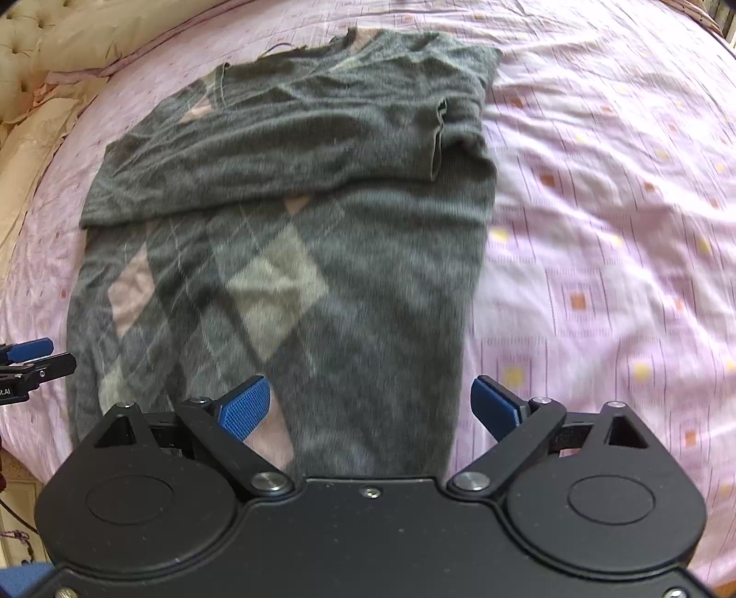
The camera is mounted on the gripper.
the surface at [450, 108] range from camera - 21 centimeters.
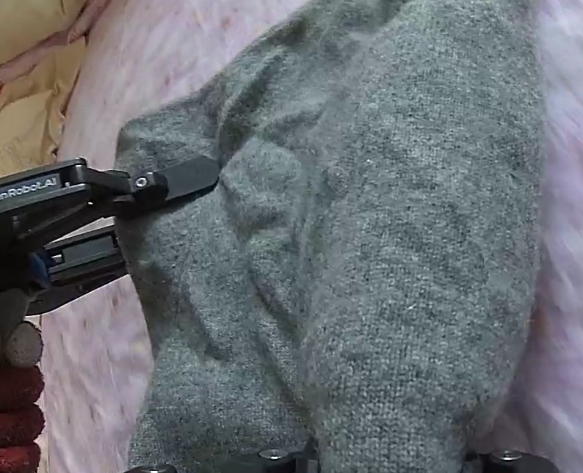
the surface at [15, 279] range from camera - 28 centimeters.
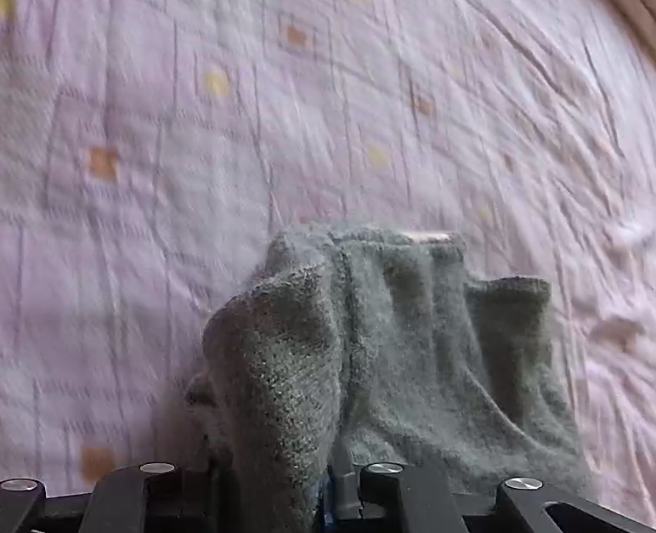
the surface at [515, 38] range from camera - 43 centimeters.
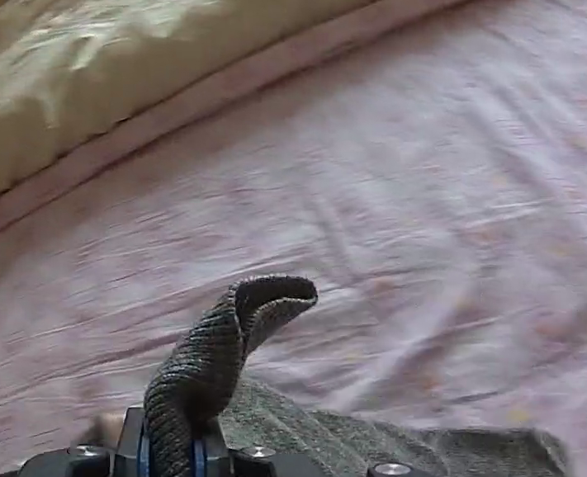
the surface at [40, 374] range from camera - 49 centimeters.
